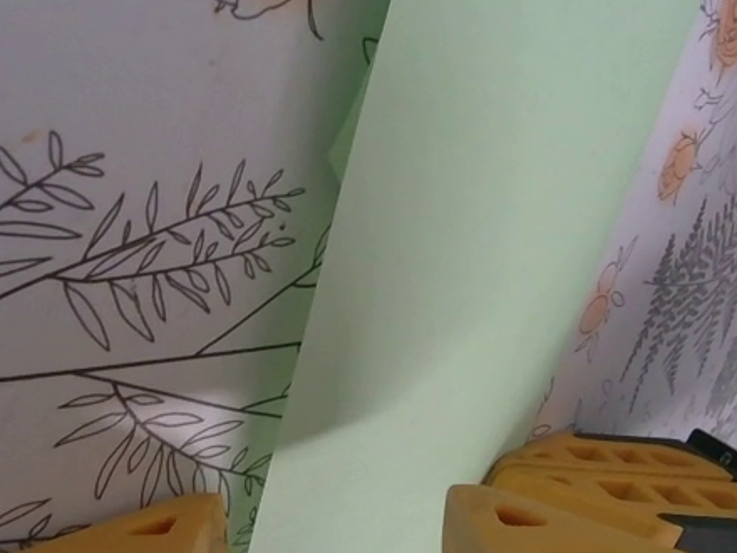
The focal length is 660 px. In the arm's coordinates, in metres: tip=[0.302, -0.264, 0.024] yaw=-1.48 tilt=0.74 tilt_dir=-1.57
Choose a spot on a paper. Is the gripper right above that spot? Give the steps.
Paper: at (496, 208)
Where the gripper would land: (272, 467)
Offset right in the image ≈ 0.053 m
Offset up in the image ≈ 0.028 m
Image right, in the arm's axes = (cos(yaw), sin(yaw)) = (cos(-1.48), sin(-1.48)) = (0.091, -0.996)
Image up, in the arm's axes = (-sin(yaw), cos(yaw)) = (0.996, 0.091)
Move = offset right × image right + offset up × image up = 0.053 × (0.091, -0.996) + 0.028 × (0.996, 0.091) = (0.033, -0.050) m
Goal = tip + move = (0.302, -0.264) + (0.033, -0.050) = (0.335, -0.314) m
Distance to move = √(0.033² + (-0.050)²) = 0.060 m
Lined up (within 0.02 m)? 0.060 ≥ 0.02, so no
